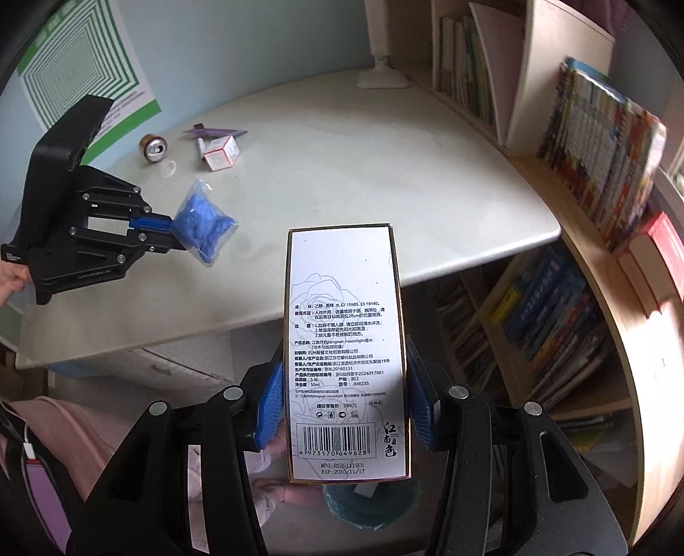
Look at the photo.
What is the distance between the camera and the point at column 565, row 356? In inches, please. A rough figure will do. 13 in
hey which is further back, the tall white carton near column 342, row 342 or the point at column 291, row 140 the point at column 291, row 140
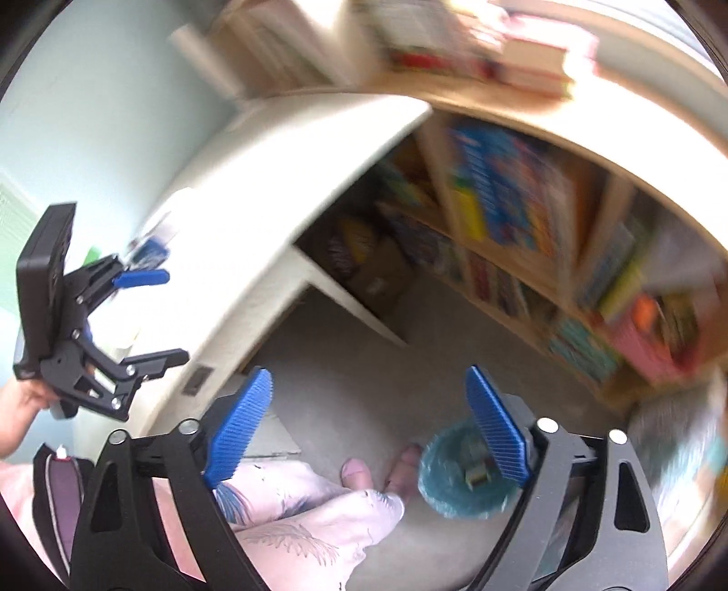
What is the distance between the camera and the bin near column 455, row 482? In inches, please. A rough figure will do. 24 in
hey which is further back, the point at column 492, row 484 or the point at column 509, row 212 the point at column 492, row 484
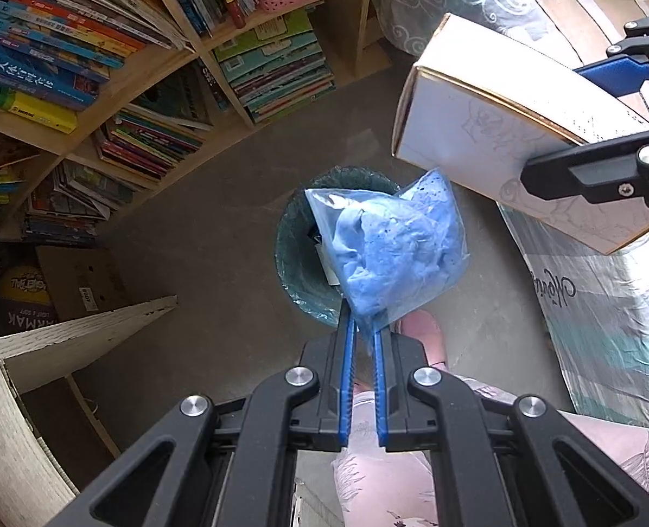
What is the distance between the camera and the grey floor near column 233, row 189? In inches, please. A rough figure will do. 31 in
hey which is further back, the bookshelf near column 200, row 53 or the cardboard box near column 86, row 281 the cardboard box
